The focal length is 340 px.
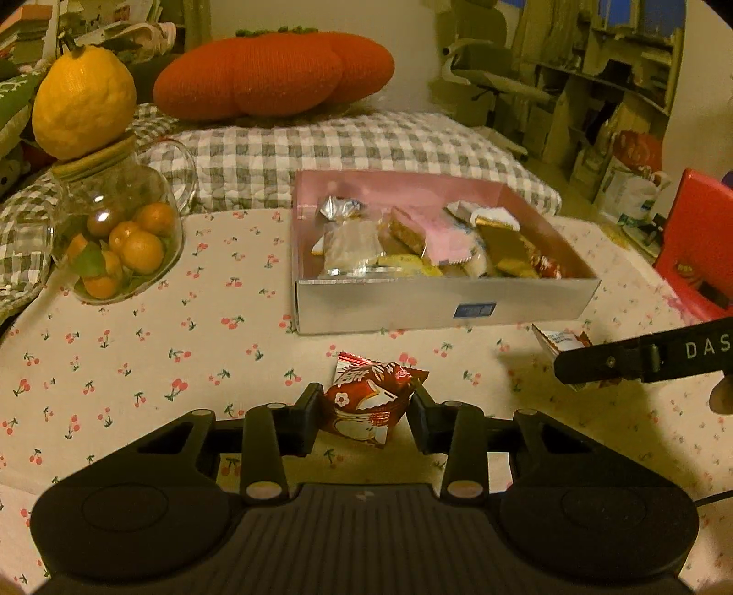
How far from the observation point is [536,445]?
0.072 metres

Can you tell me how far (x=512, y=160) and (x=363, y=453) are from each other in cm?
45.4

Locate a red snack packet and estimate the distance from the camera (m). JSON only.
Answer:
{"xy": [367, 398], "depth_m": 0.130}

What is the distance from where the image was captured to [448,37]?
5.346 ft

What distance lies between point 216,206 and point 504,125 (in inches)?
92.04

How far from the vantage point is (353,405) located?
129mm

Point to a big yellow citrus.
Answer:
(83,101)

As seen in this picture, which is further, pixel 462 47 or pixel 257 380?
pixel 462 47

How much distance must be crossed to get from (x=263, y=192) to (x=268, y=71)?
146mm

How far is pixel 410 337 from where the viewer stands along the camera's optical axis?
23.9cm

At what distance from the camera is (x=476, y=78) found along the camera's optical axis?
1.414m

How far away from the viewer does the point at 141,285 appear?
25.4cm

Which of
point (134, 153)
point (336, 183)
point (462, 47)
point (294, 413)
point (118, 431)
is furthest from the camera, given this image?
point (462, 47)

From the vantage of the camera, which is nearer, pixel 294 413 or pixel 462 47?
pixel 294 413

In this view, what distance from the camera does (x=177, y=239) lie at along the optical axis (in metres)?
0.285

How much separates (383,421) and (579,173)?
84.00 inches

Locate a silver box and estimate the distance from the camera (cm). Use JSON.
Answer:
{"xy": [412, 306], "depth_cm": 22.6}

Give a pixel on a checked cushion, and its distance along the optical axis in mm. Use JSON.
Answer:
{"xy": [343, 156], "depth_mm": 369}

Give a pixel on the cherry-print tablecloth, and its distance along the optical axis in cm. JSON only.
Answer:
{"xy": [137, 344], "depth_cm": 21.3}

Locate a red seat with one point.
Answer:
[701, 246]

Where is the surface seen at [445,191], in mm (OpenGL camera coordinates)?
(97, 142, -381)

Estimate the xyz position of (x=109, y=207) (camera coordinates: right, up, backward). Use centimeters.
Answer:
(-21.5, 8.8, -22.0)

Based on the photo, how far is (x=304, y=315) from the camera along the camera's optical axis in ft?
0.714
